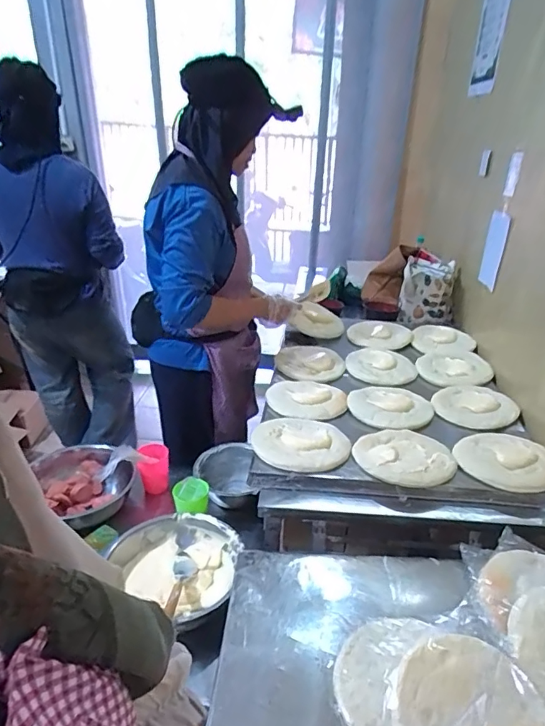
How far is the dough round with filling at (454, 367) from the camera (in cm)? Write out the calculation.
Edge pixels: (417, 370), (491, 367)
Real size ≈ 21.6 cm
Size in pixels = sqrt((491 - 417)^2 + (370 - 367)^2) = 74 px
Focal length ≈ 480 px
Distance = focal length * real size / size in pixels = 480 * 21.6 / 74 = 140.1 cm
